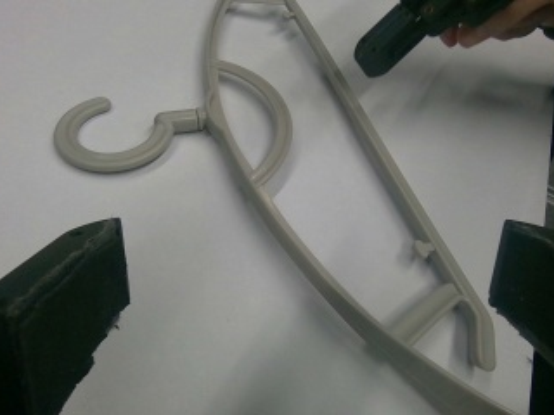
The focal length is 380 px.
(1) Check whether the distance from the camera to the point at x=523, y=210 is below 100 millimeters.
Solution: nope
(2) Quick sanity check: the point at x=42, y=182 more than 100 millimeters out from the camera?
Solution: yep
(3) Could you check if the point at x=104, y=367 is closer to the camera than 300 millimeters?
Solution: yep
